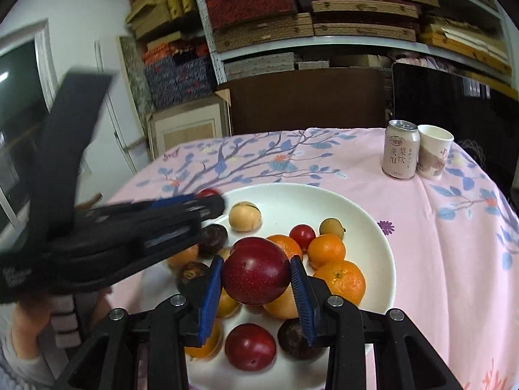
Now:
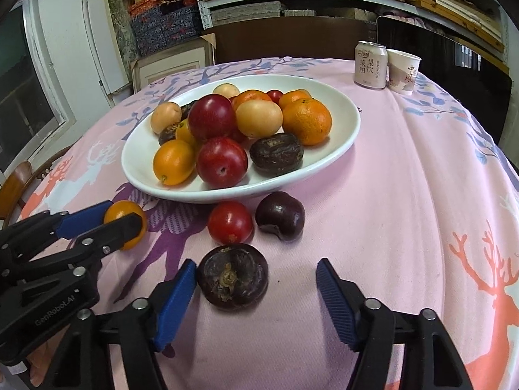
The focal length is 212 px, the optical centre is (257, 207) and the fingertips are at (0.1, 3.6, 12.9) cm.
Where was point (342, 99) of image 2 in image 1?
[375, 232]
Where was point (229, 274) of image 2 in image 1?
out of view
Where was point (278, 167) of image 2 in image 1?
[303, 356]
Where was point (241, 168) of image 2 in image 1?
[270, 356]
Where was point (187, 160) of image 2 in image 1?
[214, 338]
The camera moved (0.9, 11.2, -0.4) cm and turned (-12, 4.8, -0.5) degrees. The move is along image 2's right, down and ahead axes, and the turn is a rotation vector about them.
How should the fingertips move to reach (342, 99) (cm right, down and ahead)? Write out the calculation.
Same point in image 1: (375, 232)
Lens distortion: too large to triangulate
Depth by eye ≈ 20.2 cm
Right of the camera ≈ 9.6 cm
Down from the camera ≈ -12.2 cm
Offset = (right, down, depth) − fingertips = (9.6, -12.2, 20.2) − (0.1, 3.6, 12.9) = (9.5, -15.8, 7.3) cm
Would closing now pinch that exact spot? no
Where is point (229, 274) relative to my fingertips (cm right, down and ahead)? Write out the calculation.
Same point in image 1: out of view, so can't triangulate
Depth by eye ≈ 11.0 cm
Right of the camera = (x − centre x) × depth ÷ focal length = (229 − 257) × 11.0 ÷ 212 = -1.5 cm
Down from the camera = (y − centre y) × depth ÷ focal length = (274 − 207) × 11.0 ÷ 212 = 3.5 cm
Offset = (right, down, depth) − fingertips = (-1.5, 3.5, 11.0) − (0.1, 3.6, 12.9) = (-1.6, -0.1, -1.9) cm
Would closing now pinch that exact spot? yes
